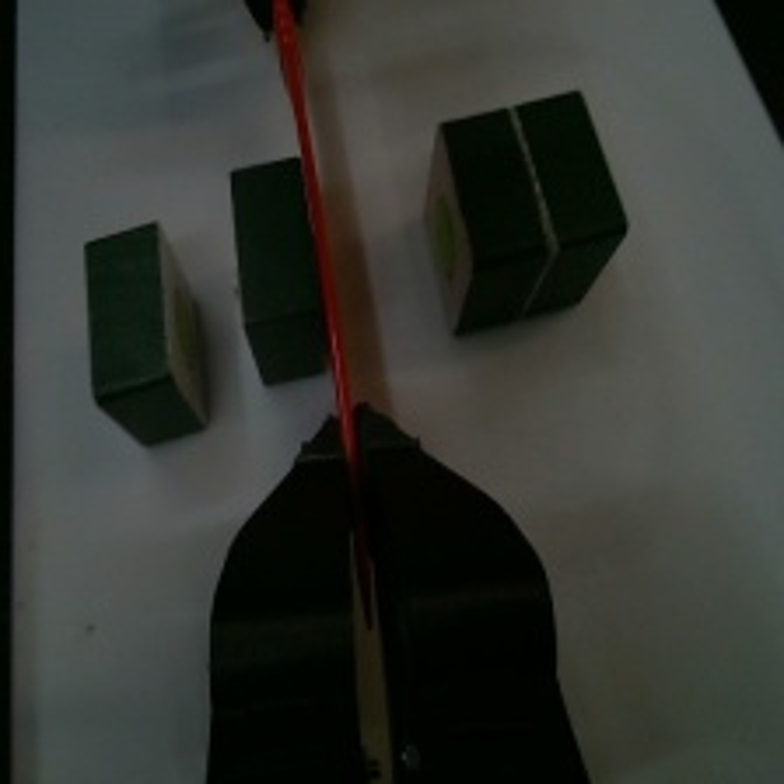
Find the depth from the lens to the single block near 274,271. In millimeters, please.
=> 142 millimeters from the camera.
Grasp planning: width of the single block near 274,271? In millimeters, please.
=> 20 millimeters wide.
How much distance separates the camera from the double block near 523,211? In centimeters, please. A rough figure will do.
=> Around 14 centimeters.
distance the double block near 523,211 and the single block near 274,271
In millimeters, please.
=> I get 67 millimeters.
